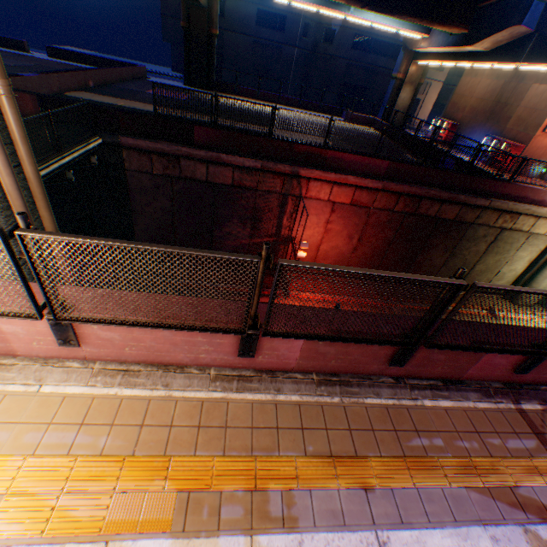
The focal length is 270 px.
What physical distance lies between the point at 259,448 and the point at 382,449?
169 centimetres

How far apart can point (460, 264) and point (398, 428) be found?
16.5 m

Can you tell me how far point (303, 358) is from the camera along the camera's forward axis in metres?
4.18

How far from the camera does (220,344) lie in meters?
3.86

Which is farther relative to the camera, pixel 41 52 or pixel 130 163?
pixel 41 52

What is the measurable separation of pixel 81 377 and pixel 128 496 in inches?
65.3

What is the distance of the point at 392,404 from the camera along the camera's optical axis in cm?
427

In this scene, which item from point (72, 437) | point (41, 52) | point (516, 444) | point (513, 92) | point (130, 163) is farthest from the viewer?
point (41, 52)

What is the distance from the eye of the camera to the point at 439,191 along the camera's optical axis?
13820mm

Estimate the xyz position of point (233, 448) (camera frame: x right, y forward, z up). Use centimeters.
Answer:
(-49, 340, -218)

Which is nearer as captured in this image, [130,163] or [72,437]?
[72,437]

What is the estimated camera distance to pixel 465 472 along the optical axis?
3676mm

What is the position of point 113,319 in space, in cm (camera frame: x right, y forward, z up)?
(-187, 319, -53)

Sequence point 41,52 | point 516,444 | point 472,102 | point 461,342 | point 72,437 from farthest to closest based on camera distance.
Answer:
point 41,52 > point 472,102 > point 516,444 > point 461,342 > point 72,437

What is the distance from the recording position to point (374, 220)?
1473 cm

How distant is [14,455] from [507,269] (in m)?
23.1

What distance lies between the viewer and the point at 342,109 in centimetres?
3084

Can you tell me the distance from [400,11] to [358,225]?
15.7 meters

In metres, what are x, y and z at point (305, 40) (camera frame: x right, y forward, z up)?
(4.22, 36.03, 30.68)

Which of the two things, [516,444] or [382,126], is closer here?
[516,444]

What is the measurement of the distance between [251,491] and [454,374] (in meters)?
3.81

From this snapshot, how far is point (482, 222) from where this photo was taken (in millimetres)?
15188

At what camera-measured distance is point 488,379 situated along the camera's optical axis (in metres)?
4.88
